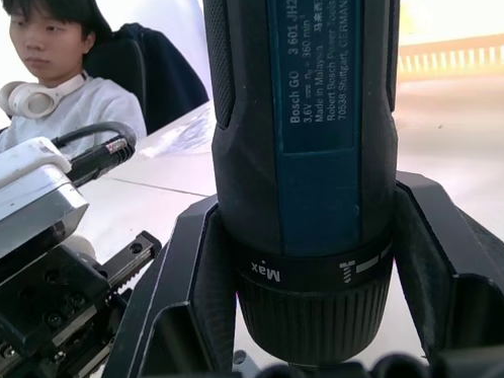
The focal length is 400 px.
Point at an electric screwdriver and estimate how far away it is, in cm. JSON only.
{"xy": [302, 7], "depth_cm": 6.0}
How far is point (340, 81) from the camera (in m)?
0.063
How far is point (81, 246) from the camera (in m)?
0.165
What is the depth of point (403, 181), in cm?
8.3
